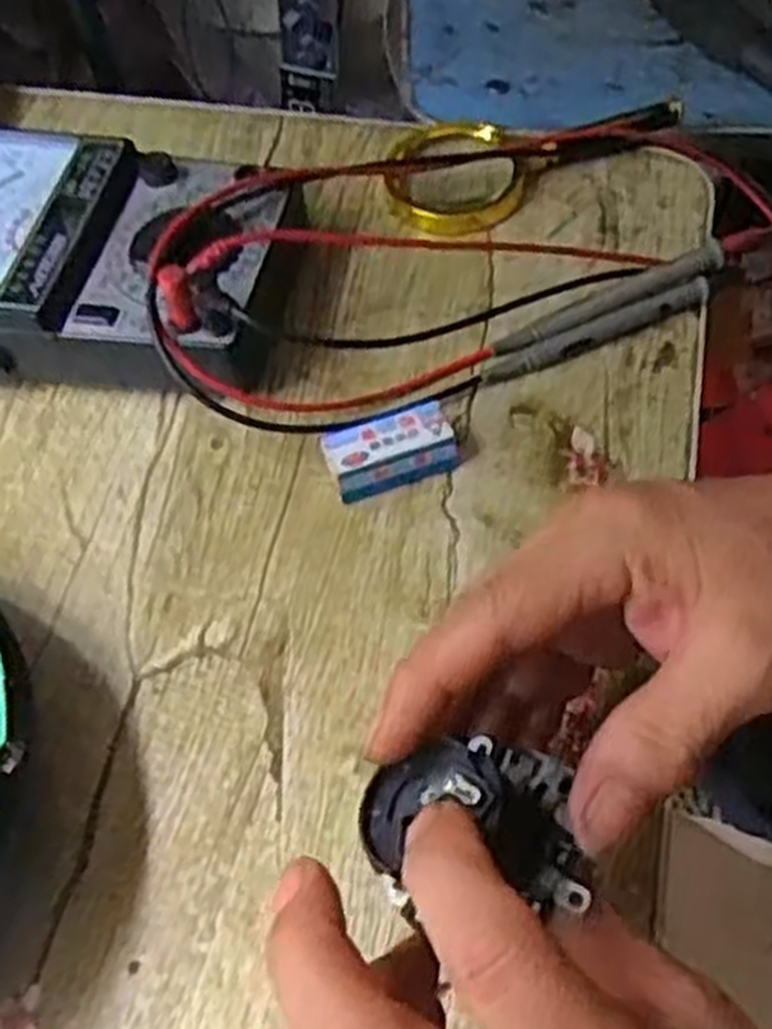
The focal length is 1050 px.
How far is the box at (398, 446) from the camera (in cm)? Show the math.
Opposite edges: (330, 471), (455, 430)
Real size ~ 5.2 cm
Apparent size = sqrt((455 - 330)**2 + (471 - 430)**2) = 132 px
Depth = focal length * real size / apparent size = 1050 * 5.2 / 132 = 41.4 cm
